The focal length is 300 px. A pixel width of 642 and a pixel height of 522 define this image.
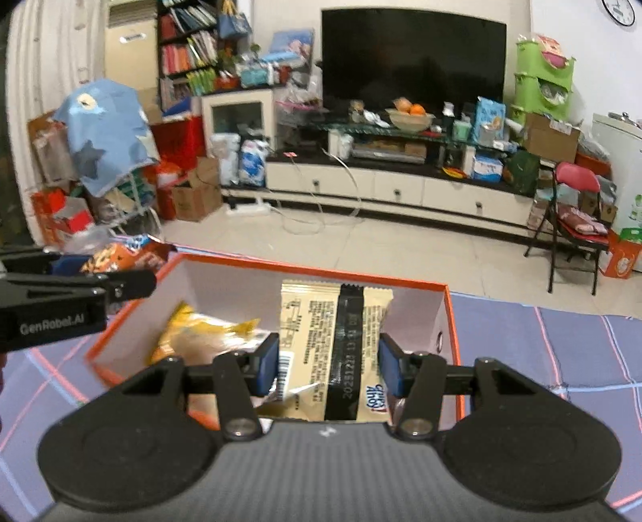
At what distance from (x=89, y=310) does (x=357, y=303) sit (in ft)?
0.397

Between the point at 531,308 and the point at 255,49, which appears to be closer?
the point at 531,308

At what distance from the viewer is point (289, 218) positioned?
1498 mm

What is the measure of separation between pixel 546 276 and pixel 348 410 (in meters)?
1.377

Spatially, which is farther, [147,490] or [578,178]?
[578,178]

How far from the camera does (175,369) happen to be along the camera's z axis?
0.074 meters

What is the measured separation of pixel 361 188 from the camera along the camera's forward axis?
140.5 cm

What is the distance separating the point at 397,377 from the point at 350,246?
3.936ft

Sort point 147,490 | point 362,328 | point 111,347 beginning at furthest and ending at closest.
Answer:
point 111,347 → point 362,328 → point 147,490

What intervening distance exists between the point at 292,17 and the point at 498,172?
164.6cm

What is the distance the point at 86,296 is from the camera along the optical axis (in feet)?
0.304

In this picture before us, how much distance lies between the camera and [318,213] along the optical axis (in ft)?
4.958

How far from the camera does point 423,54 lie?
1.195 metres

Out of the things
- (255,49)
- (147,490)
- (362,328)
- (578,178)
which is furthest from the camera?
(255,49)

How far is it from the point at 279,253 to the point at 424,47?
127.2 centimetres

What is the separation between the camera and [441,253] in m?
1.246

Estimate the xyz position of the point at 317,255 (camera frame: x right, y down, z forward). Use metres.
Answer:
(-0.058, -0.043, 1.233)

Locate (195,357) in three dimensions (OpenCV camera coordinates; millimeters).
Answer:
(-127, 85, 250)

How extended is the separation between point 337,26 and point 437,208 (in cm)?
112.5

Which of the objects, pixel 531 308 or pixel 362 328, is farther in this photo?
pixel 531 308

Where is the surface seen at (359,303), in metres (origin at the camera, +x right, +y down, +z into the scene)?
(0.013, 0.017, 0.136)

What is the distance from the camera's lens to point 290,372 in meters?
0.115

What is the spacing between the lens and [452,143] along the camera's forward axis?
4.082 ft
